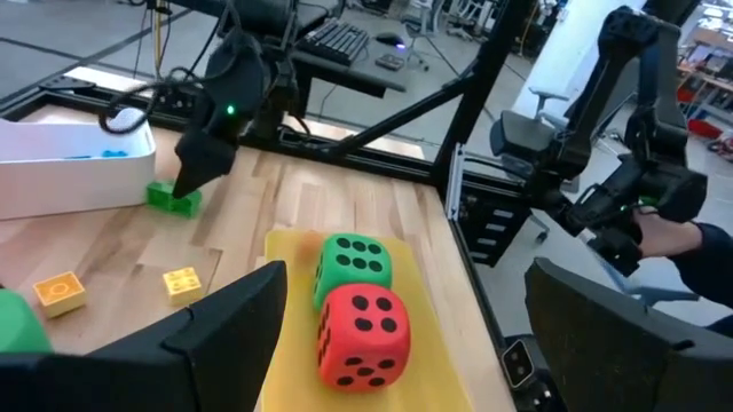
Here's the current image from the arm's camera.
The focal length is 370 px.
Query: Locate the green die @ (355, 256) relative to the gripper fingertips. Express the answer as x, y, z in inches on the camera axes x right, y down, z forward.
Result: (-1.0, 1.4, 12.4)
